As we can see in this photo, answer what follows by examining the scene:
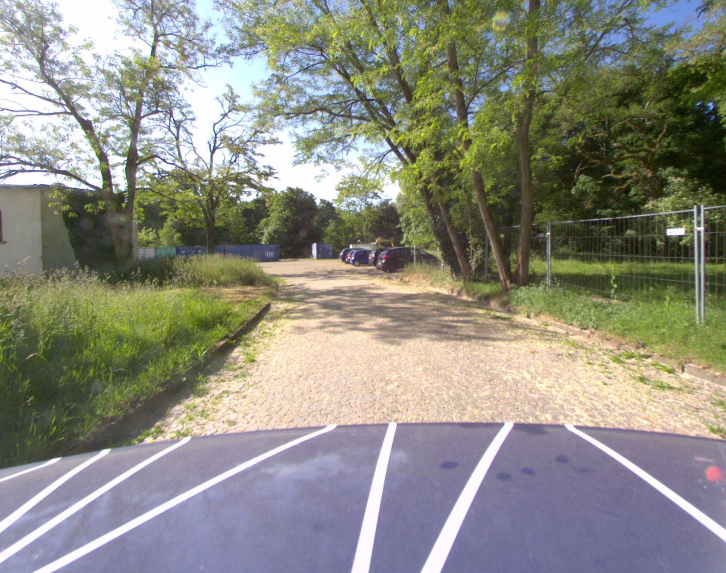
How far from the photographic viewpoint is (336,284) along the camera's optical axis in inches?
661

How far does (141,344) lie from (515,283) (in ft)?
26.2

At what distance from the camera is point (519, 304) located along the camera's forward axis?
312 inches

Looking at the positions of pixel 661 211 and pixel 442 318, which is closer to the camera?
pixel 442 318

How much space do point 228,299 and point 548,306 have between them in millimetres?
9893

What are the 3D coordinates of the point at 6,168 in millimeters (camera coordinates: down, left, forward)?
(-4435, 13065, 13564)

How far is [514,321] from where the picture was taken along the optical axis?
7.67 m

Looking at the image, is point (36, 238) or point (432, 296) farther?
point (36, 238)

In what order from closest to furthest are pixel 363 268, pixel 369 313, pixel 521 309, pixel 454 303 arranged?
pixel 521 309
pixel 369 313
pixel 454 303
pixel 363 268

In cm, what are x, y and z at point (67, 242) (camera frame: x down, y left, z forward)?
(-222, 1423, 1796)

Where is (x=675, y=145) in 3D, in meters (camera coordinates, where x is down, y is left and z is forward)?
(-10.33, -23.08, 22.38)

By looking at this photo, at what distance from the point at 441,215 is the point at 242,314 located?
301 inches

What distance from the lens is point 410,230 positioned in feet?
178

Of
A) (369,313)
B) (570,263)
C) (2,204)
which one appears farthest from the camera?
(570,263)

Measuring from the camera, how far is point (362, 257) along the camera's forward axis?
30926 millimetres

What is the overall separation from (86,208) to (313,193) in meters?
55.6

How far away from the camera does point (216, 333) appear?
23.1 feet

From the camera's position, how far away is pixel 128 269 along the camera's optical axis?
17.3 meters

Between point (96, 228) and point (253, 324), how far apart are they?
17184mm

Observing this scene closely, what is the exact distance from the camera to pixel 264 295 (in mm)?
13992

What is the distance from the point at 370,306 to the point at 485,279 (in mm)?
4163

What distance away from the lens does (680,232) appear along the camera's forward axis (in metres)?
17.8

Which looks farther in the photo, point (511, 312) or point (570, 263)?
point (570, 263)
